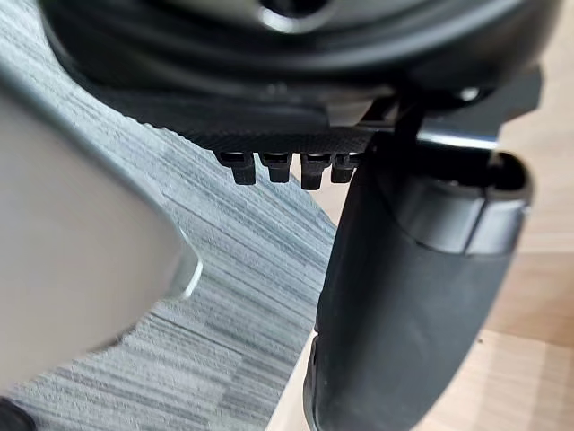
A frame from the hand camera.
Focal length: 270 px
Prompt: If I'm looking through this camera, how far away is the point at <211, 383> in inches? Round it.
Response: 19 inches

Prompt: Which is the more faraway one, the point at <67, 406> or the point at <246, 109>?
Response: the point at <67, 406>

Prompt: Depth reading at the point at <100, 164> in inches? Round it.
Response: 3 inches

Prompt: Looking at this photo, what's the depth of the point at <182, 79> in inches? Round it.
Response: 2 inches

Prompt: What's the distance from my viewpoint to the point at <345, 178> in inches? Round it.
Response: 6 inches

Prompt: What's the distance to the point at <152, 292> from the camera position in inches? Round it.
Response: 5 inches

